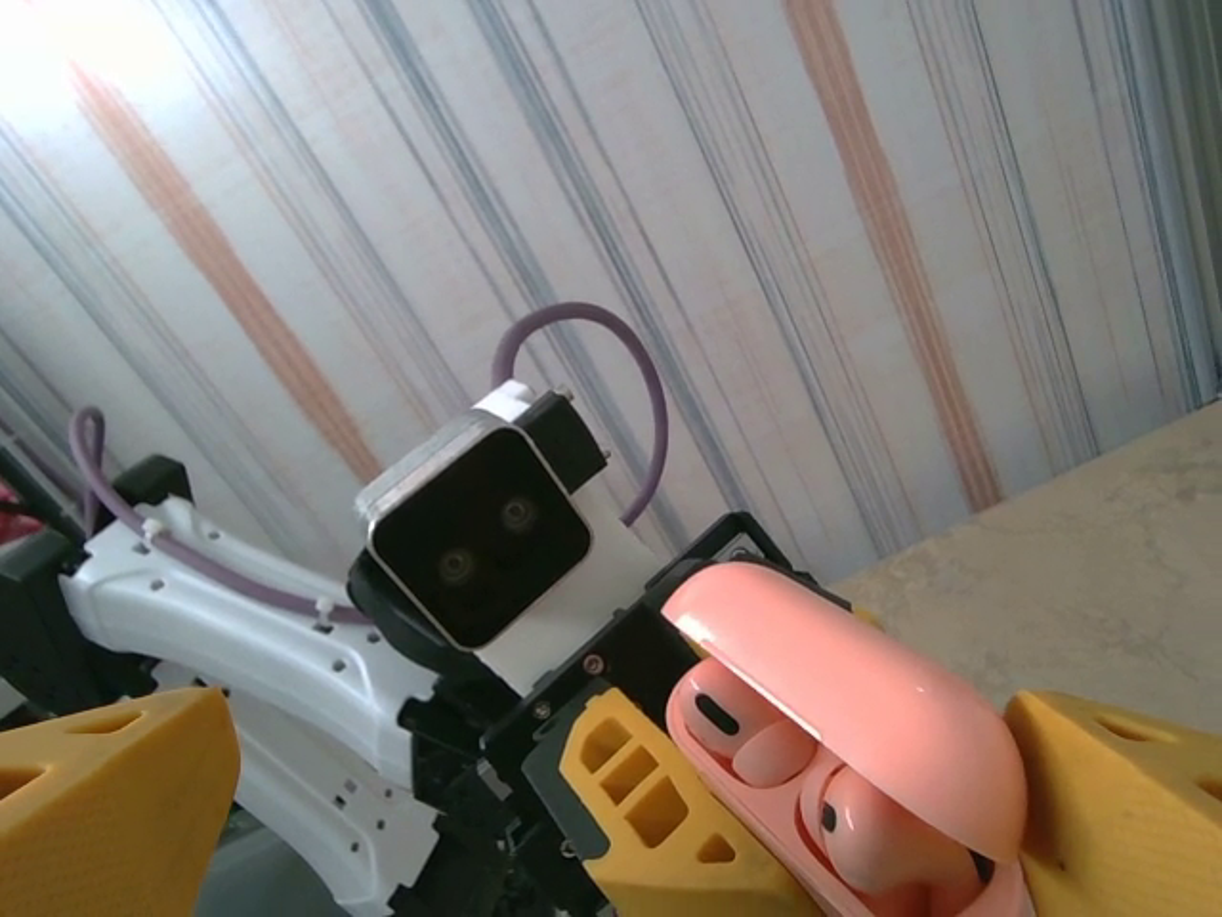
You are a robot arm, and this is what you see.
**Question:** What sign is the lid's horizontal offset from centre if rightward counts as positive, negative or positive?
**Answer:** Positive.

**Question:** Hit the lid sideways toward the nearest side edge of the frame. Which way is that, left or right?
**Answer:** Right.

